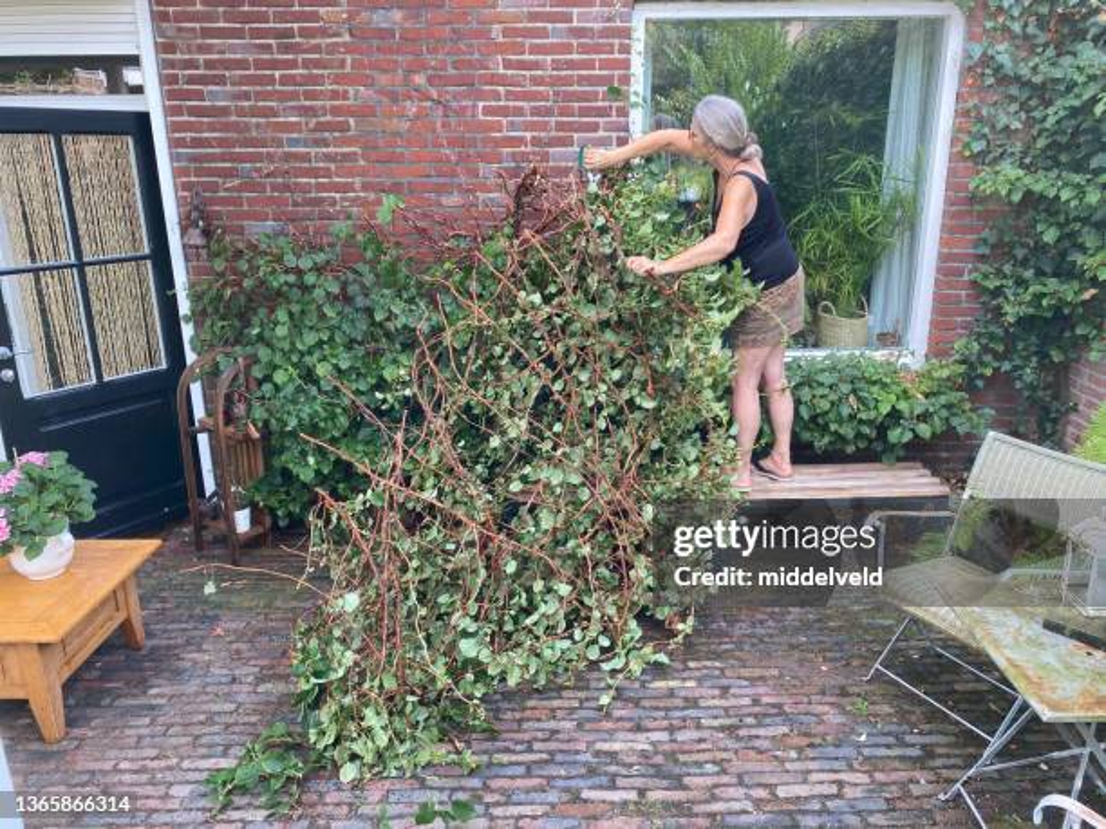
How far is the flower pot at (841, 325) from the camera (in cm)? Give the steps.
Endpoints: (815, 322), (869, 322)
Actual span ≈ 31.3 cm
Span in the image = 869 - 815 = 54 px
Focal length ≈ 850 px
Distance from the camera = focal length × actual span / span in the image = 850 × 31.3 / 54 = 492.7 cm
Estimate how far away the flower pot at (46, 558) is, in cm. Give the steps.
Endpoints: (12, 568), (75, 543)
Actual span ≈ 26.4 cm
Span in the image = √((75 - 12)² + (568 - 543)²) = 68 px
Distance from the camera = focal length × actual span / span in the image = 850 × 26.4 / 68 = 330.0 cm
